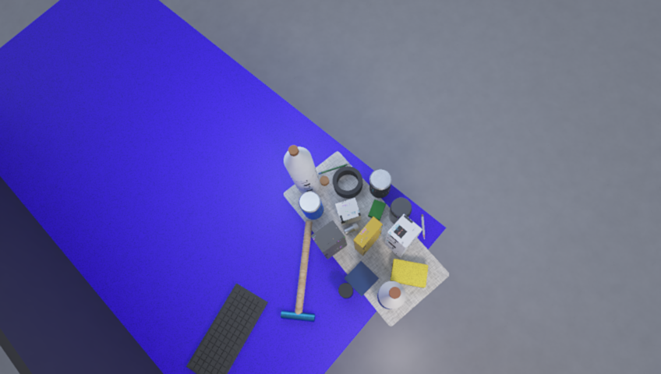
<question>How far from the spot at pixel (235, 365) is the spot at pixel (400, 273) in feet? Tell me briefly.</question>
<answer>approx 2.0 feet</answer>
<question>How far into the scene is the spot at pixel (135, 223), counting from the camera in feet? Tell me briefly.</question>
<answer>Maybe 4.7 feet.</answer>
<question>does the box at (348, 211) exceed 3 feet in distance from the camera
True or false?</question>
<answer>True</answer>
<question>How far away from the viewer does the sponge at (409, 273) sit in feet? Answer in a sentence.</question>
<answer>It's roughly 4.1 feet from the lens.</answer>
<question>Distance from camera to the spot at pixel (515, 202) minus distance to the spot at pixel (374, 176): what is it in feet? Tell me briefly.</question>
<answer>About 2.4 feet further away.</answer>
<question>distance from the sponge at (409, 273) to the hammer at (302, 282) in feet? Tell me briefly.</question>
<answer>Roughly 1.2 feet.</answer>
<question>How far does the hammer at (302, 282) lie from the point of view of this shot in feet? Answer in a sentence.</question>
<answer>It's roughly 4.2 feet from the lens.</answer>
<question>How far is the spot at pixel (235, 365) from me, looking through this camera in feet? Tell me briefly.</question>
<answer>About 4.1 feet from the camera.</answer>
